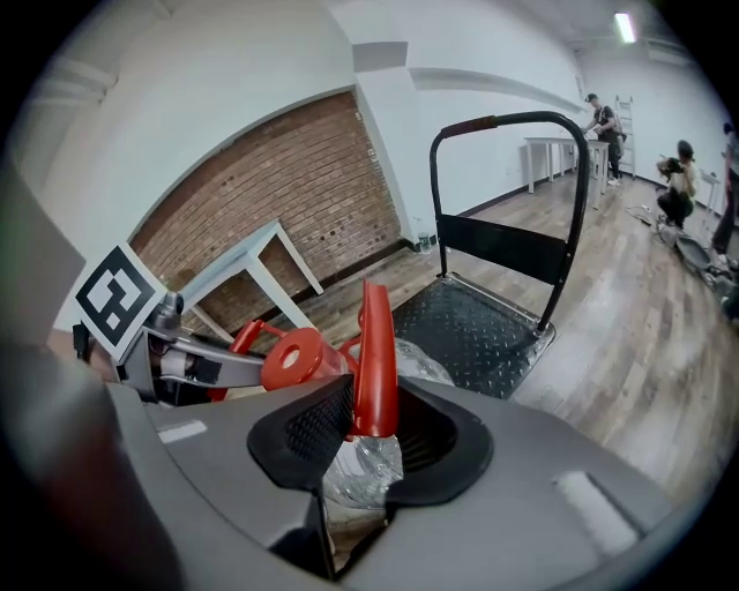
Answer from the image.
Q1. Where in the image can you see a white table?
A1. (251, 254)

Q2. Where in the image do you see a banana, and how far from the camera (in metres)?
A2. Can't see any banana.

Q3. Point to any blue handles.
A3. No blue handles in this image.

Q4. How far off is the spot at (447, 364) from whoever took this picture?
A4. 0.54 m.

